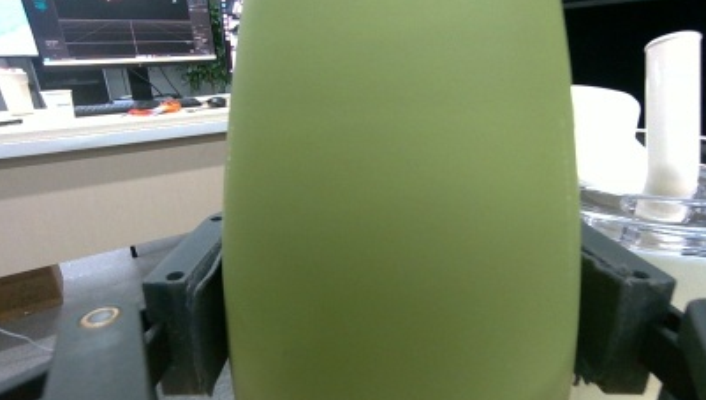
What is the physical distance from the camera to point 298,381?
0.064 metres

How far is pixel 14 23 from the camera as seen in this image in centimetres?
313.5

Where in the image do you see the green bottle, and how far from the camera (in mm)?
(397, 208), 56 mm

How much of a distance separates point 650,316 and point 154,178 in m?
1.390

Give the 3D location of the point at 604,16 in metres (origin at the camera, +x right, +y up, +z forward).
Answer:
(0.636, 0.463, 0.954)

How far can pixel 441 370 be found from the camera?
0.060 meters

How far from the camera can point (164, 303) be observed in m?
0.068

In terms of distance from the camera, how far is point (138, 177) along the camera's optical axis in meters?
1.232

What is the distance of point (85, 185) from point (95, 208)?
3.17 inches

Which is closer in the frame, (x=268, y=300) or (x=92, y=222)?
(x=268, y=300)

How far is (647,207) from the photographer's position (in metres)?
0.116

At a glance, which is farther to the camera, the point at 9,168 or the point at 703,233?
the point at 9,168

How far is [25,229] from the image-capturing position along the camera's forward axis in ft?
3.705

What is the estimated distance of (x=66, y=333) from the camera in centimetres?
6.0

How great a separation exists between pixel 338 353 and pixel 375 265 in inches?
0.64

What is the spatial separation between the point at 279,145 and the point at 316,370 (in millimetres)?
37

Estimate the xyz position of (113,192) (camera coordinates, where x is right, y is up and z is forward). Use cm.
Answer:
(-76.2, 2.2, 121.4)

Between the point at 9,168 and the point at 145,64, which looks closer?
the point at 9,168
